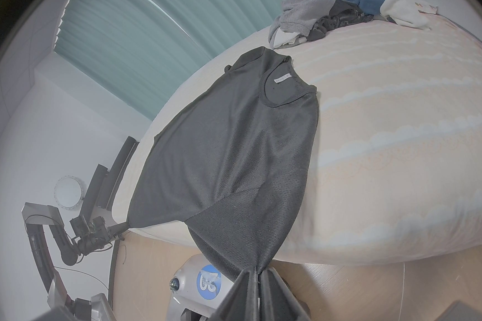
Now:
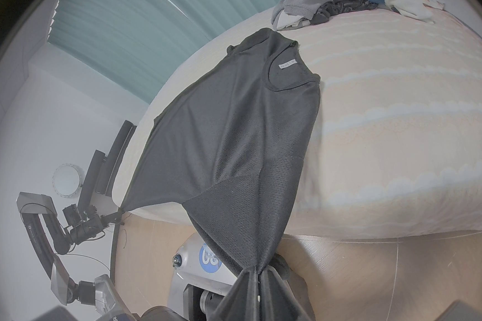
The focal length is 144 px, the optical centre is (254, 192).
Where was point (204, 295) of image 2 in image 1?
out of view
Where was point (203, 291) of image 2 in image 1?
[200, 317]
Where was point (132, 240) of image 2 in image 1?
[131, 256]
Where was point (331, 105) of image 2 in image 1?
[332, 131]
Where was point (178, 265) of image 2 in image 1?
[176, 288]
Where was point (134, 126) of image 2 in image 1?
[137, 143]
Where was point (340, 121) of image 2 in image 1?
[342, 149]
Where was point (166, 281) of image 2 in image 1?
[164, 301]
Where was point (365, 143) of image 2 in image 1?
[371, 176]
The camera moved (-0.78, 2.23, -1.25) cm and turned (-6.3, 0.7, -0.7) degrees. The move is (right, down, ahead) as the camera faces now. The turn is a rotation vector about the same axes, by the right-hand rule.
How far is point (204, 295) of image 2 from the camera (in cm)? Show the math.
Match in image 1: out of view, so can't triangulate
Depth by eye ~ 41.1 cm
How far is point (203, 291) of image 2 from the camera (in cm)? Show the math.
Match in image 1: (200, 317)
Lens distortion: too large to triangulate
Depth by eye ~ 42.0 cm
